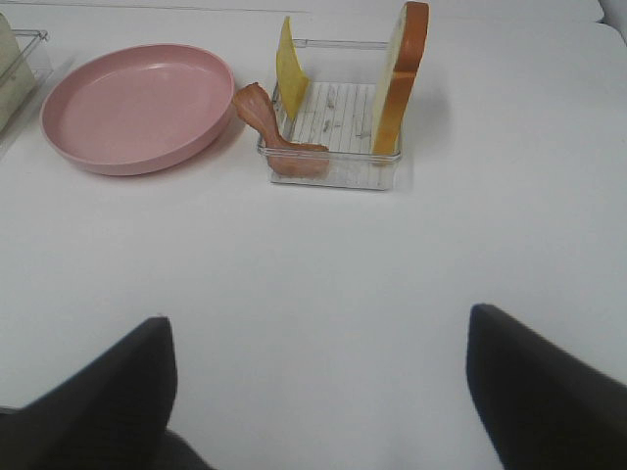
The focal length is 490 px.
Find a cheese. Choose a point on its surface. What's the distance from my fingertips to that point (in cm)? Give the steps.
Where the fingertips would meet: pixel (314, 344), depth ≈ 12.0 cm
Cheese: pixel (290, 69), depth ≈ 53.3 cm
Ahead = object depth − fingertip depth = 53.3 − 12.0 = 41.3 cm
Right of the fingertips ≈ -2.6 cm
Down from the fingertips ≈ -19.2 cm
Total distance = √(ahead² + right² + down²) = √(41.3² + (-2.6)² + (-19.2)²) = 45.6 cm
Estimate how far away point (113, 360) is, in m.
0.095
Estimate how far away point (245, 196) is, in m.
0.473
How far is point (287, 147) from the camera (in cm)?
45.9
